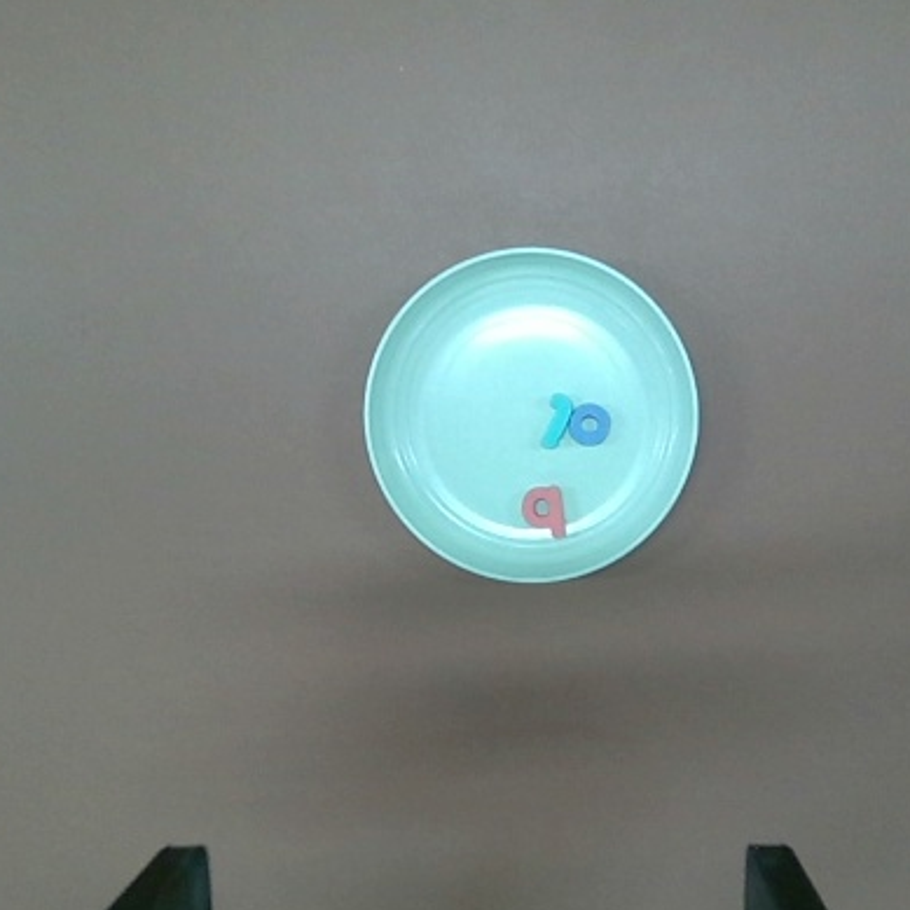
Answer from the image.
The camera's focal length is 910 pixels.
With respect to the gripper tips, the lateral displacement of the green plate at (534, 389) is 0.7 cm right.
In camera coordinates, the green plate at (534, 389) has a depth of 55.3 cm.
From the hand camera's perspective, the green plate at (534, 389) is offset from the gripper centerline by 10.9 cm up.
